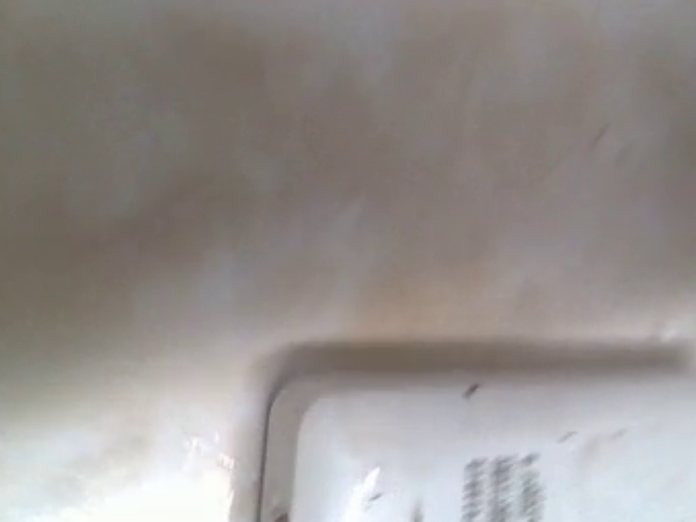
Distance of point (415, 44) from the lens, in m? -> about 0.173m
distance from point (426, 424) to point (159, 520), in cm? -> about 5.4cm
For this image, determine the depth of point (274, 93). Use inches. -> about 6.2in
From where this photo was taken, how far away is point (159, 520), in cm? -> about 15.3cm
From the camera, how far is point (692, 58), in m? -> about 0.217m
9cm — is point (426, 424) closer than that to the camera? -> no
